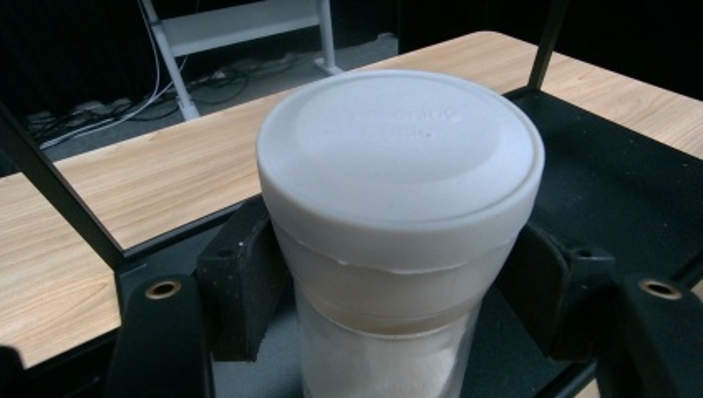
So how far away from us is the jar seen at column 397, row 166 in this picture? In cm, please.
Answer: The distance from the camera to the jar seen at column 397, row 166 is 5.4 centimeters.
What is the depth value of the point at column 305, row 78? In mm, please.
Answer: Looking through the camera, the point at column 305, row 78 is about 1809 millimeters away.
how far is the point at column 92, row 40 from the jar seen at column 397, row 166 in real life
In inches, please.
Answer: The jar seen at column 397, row 166 and the point at column 92, row 40 sit about 76.0 inches from each other.
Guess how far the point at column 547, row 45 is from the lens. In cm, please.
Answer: The z-distance from the camera to the point at column 547, row 45 is 32.9 centimeters.
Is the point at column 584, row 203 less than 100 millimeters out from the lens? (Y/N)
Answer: N
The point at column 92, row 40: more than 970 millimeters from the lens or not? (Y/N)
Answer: Y
